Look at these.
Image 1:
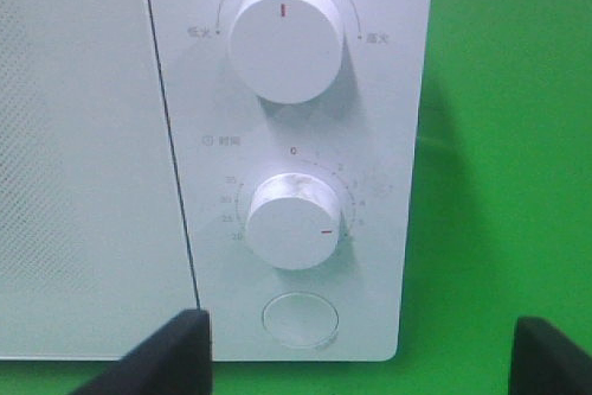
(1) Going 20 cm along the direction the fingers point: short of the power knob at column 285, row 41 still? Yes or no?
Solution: no
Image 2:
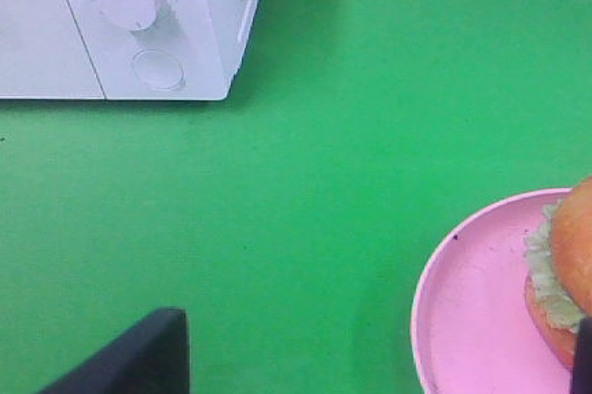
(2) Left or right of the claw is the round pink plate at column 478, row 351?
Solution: right
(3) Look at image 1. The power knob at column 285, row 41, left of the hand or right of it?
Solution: left
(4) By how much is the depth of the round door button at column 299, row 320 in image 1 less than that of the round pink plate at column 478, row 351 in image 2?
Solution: 11.1 cm
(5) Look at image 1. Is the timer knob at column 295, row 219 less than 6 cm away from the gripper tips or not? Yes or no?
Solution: no
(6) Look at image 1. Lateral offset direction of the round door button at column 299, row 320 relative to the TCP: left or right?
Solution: left
